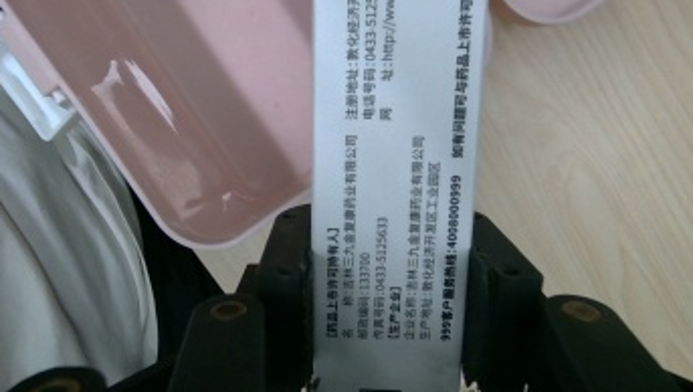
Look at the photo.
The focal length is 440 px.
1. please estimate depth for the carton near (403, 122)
About 3 inches.
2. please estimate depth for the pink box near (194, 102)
About 12 inches.
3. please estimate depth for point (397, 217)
About 3 inches.
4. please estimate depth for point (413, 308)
About 3 inches.
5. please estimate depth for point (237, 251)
About 12 inches.
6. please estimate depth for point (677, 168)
About 12 inches.
